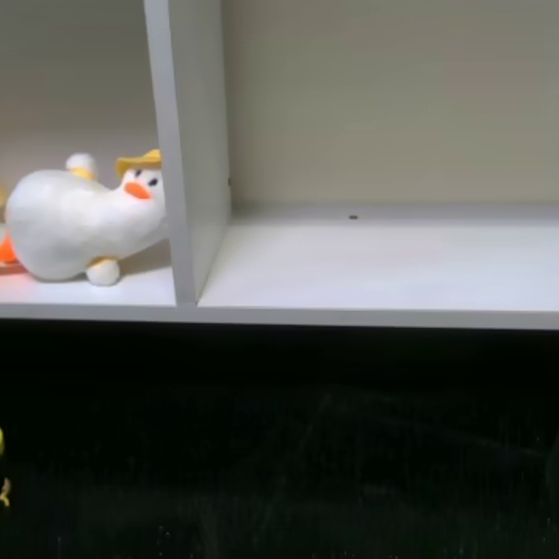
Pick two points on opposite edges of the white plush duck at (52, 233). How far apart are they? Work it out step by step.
True span: about 7.4 cm
Edges: (49, 171), (55, 280)
Span in pixels = sqrt((55 - 49)^2 + (280 - 171)^2) = 109 px
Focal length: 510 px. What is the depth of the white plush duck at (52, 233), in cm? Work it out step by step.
Depth = focal length * true span / span in pixels = 510 * 7.4 / 109 = 34.6 cm
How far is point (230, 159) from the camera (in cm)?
47.4
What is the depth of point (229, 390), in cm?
38.4
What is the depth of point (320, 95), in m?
0.45
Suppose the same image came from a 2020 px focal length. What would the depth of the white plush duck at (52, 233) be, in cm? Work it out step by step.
Depth = focal length * true span / span in pixels = 2020 * 7.4 / 109 = 137.1 cm
